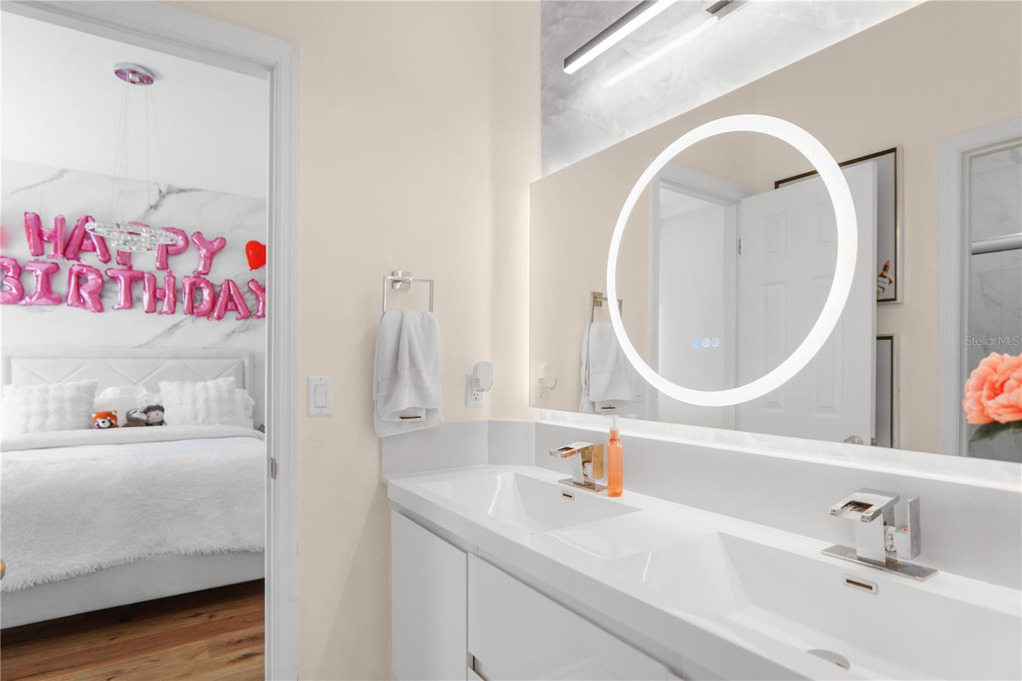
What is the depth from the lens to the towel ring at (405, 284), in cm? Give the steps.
Edges: (382, 291), (434, 291)
Actual size parallel to the image plane ~ 16.1 cm
Size in pixels = 434 - 382 = 52 px
Focal length ~ 510 px
Distance from the camera = focal length * actual size / size in pixels = 510 * 16.1 / 52 = 157.9 cm
